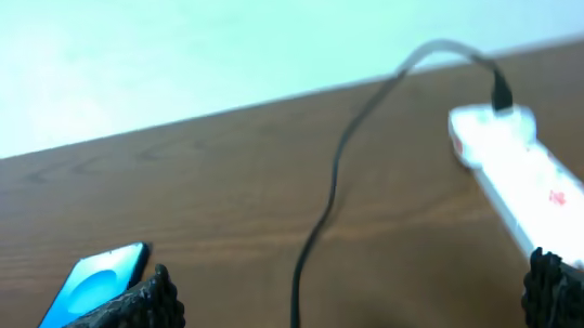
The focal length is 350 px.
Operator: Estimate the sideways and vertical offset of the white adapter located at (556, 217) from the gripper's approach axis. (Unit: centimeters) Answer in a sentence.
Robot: Aligning the claw with the white adapter located at (556, 217) in gripper coordinates takes 15.5 cm right and 6.5 cm down.
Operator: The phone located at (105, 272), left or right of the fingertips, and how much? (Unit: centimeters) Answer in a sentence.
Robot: The horizontal offset in the image from the tool tip to the phone located at (105, 272) is 22.5 cm left.
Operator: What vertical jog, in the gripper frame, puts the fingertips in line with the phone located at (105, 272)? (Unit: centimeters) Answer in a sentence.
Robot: For the arm to point straight at the phone located at (105, 272), its up/down shift in the gripper frame is 15.3 cm down.
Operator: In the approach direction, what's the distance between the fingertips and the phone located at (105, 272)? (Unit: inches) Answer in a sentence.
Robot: The remaining forward travel before the fingers are even with the phone located at (105, 272) is 7.4 in.
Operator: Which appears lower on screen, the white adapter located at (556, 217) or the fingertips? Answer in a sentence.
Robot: In the photo, the fingertips appear lower than the white adapter located at (556, 217).
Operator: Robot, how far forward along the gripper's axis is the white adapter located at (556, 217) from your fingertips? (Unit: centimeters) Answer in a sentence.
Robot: In the pointing direction, the distance still to close between the jaws and the white adapter located at (556, 217) is 14.7 cm.
